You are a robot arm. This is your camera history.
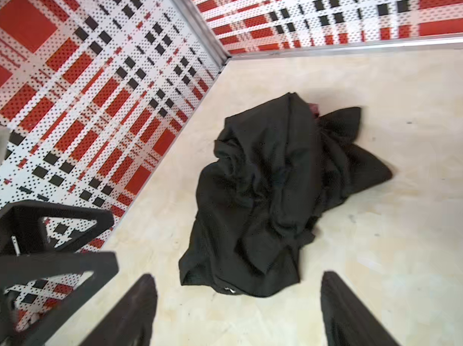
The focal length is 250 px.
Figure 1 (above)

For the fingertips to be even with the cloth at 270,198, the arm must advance 0.191 meters.
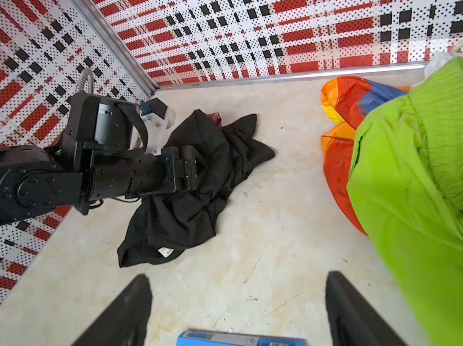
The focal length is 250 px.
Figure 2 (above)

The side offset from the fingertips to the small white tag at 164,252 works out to 0.119 meters to the left.
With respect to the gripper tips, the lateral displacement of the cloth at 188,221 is 0.078 meters to the left.
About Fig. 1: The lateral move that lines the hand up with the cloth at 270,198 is 0.039 meters to the right.
